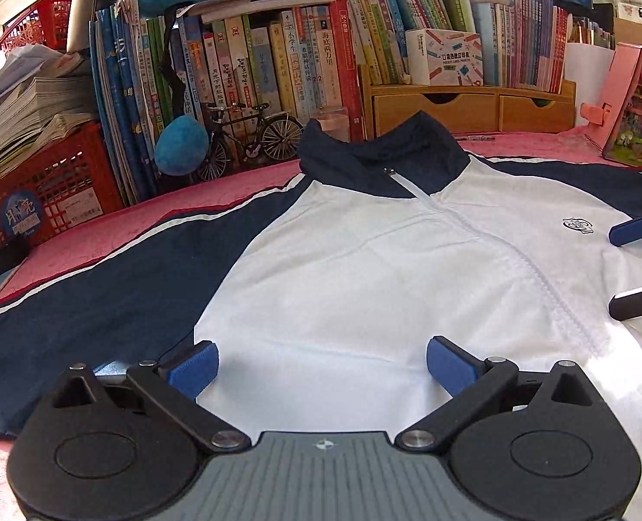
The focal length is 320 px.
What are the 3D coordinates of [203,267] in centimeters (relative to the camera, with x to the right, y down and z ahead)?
(-8.4, 0.5, 22.1)

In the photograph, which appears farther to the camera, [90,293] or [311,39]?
[311,39]

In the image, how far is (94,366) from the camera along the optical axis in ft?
0.50

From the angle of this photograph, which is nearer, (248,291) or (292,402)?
(292,402)

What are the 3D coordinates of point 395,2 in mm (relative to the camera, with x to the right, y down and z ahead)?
(120, -425, 395)

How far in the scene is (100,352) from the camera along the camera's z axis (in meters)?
0.16

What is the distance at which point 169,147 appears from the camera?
34.9 centimetres

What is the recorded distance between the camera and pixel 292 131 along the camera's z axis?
1.422 ft

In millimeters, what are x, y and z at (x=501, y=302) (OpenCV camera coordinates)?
(95, 22, 151)

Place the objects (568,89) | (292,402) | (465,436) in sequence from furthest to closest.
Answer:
(568,89), (292,402), (465,436)

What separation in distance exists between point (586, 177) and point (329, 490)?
422mm

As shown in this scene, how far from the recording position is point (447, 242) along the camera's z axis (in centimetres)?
20.9

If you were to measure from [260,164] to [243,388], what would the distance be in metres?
0.36

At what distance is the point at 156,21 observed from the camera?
0.978 ft

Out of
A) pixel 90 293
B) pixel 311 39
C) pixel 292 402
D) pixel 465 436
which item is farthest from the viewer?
pixel 311 39

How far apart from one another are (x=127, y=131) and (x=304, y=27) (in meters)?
0.28

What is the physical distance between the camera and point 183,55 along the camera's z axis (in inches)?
13.32

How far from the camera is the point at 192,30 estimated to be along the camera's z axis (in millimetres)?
326

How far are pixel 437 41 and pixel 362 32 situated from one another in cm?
11.8

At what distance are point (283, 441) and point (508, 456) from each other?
0.05 metres

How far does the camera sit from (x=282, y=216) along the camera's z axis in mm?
267

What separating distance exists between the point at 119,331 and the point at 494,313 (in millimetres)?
218

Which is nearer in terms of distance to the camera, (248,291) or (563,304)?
(563,304)
